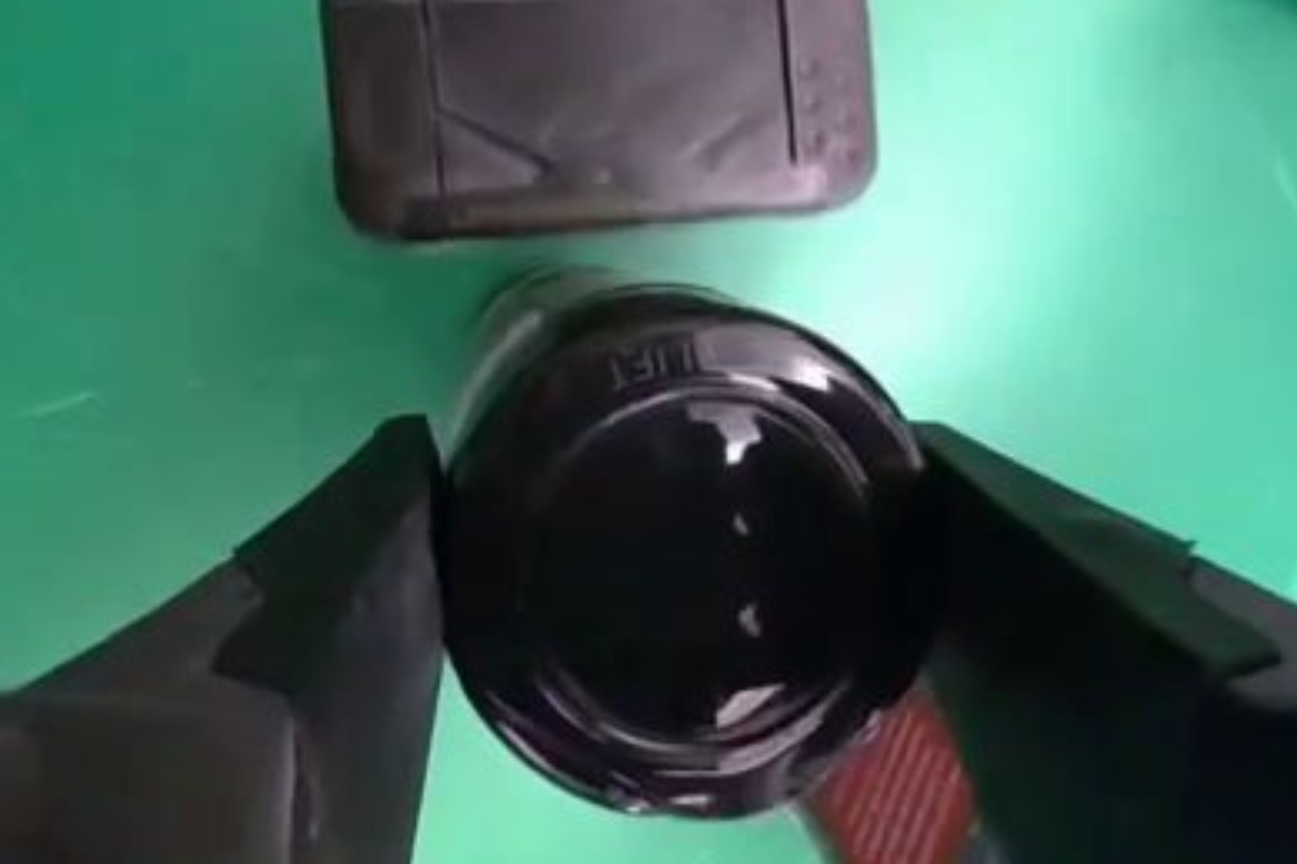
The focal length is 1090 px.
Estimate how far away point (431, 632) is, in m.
0.095
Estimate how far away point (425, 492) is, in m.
0.091
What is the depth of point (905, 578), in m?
0.092
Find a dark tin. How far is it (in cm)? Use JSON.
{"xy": [595, 81], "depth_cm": 10.5}
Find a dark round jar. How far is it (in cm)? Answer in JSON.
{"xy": [685, 535], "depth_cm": 9.1}
